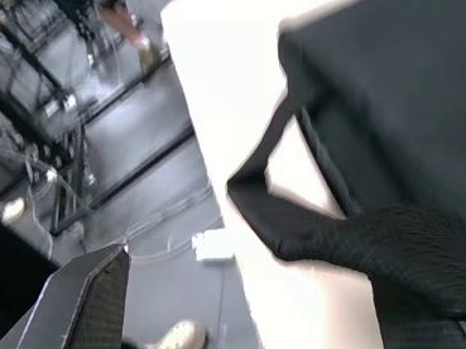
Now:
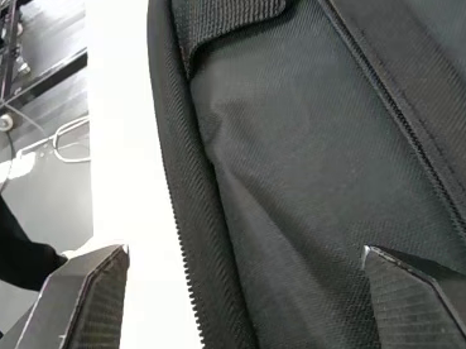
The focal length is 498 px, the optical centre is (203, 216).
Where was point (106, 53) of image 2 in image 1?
[216, 135]
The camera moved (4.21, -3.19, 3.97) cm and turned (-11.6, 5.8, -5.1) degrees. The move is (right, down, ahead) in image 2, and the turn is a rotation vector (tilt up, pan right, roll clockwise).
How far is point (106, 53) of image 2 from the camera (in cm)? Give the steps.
Match in image 1: (216, 135)
Lens distortion: small
Without the rotation = (216, 135) rotated by (11.6, -5.8, 5.1) degrees = (177, 26)
Shift in x = 177 - 106 = 71 px
Pixels from centre = 177 - 203 = -26 px
Depth = (focal length * move right - pixels from centre * move ahead) / shift = (498 * 4.21 - (-26) * 3.97) / 71 = (2096.58 - (-103.22)) / 71 = 2199.8 / 71 = 31.0 cm
